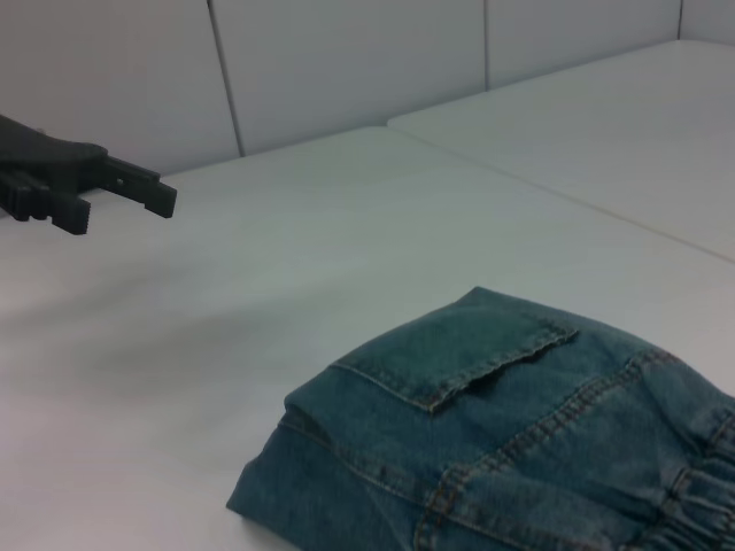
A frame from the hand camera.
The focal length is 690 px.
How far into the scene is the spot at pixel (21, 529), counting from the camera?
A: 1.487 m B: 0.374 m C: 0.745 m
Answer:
B
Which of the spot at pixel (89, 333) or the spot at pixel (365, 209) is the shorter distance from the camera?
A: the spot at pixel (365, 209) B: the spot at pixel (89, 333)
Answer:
B
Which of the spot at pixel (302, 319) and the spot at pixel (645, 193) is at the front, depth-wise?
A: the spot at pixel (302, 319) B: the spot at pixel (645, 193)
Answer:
A
